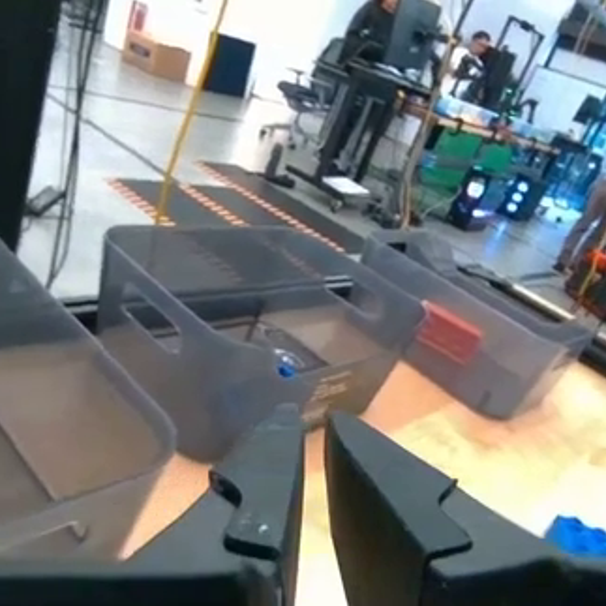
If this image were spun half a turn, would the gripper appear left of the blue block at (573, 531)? no
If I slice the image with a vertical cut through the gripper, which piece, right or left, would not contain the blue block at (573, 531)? left
